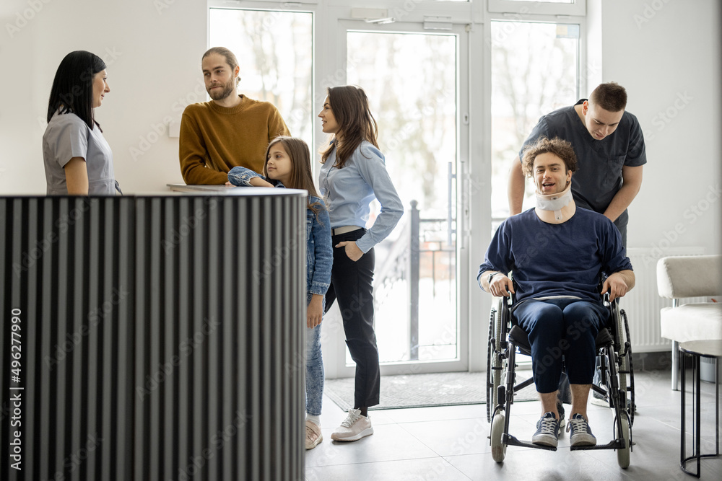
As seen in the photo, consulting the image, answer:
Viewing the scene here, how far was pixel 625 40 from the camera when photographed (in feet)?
12.6

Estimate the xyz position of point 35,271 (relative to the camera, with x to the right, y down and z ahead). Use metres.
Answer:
(-0.45, 0.04, 0.92)

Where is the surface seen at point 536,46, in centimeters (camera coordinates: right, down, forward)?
(104, -115, 391)

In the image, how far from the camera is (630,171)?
2.85 metres

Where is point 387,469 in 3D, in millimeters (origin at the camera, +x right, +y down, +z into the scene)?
(92, 804, 2316)

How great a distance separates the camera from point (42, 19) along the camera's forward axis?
3018 millimetres

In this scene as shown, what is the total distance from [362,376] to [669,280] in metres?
1.69

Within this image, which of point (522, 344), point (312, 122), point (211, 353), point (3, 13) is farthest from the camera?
point (312, 122)

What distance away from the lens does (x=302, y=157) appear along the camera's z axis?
7.73 feet

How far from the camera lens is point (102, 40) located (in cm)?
312

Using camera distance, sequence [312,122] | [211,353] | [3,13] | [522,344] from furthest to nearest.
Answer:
[312,122], [3,13], [522,344], [211,353]

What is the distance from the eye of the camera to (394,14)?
365 centimetres

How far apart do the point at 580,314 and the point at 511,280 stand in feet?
0.96

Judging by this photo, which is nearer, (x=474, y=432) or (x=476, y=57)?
(x=474, y=432)

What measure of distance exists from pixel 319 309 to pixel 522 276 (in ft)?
2.55

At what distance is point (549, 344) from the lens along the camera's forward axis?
7.25ft

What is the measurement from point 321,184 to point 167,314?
69.2 inches

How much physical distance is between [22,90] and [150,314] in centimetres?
253

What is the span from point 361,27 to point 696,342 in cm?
236

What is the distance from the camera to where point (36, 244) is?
917 mm

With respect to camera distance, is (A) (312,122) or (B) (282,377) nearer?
(B) (282,377)

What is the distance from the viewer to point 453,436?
2.70 metres

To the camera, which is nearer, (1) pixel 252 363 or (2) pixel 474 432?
(1) pixel 252 363
